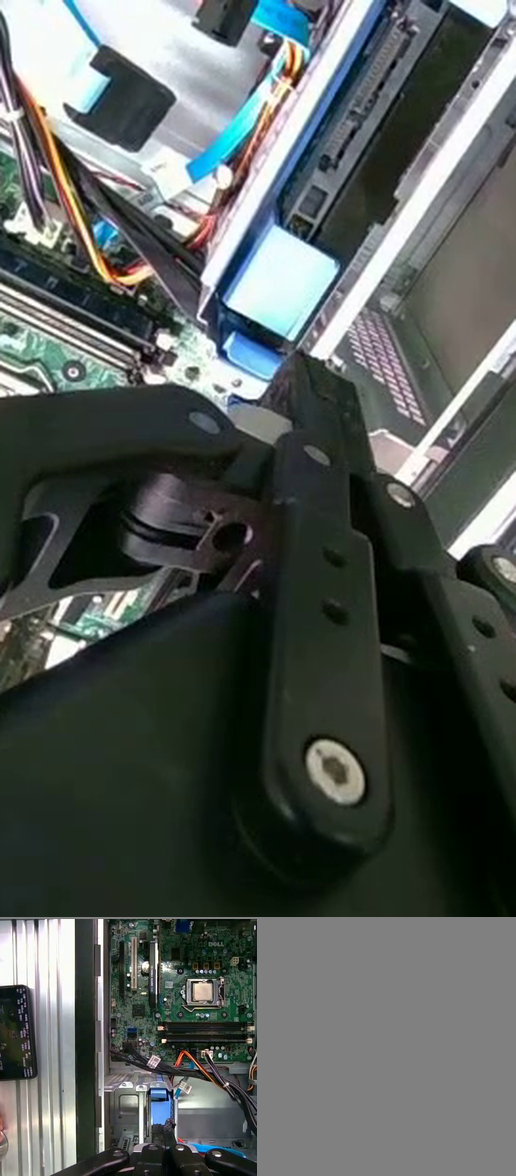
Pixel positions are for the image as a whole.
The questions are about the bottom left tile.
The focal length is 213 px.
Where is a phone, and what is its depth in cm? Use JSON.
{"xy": [10, 1031], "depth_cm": 36.8}
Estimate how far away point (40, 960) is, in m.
0.38
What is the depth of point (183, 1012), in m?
0.36
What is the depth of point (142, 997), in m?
0.36
